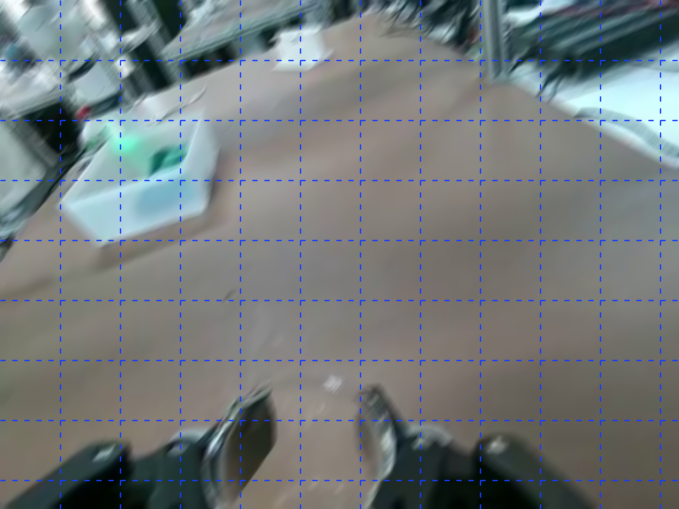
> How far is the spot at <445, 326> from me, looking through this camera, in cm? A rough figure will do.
around 42 centimetres
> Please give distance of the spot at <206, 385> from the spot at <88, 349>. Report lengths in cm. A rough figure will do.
around 23 centimetres
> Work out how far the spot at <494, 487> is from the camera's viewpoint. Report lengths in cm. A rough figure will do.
around 9 centimetres
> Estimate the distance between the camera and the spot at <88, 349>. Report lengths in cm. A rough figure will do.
around 57 centimetres
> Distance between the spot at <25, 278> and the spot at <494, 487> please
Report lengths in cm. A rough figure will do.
around 96 centimetres
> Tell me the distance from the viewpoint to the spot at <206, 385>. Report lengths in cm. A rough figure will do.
around 45 centimetres
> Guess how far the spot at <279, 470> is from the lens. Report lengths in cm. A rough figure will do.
around 14 centimetres
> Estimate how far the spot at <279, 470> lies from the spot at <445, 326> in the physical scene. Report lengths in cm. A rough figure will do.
around 30 centimetres
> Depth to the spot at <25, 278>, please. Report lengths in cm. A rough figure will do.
around 80 centimetres
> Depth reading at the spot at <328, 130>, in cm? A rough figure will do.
around 89 centimetres
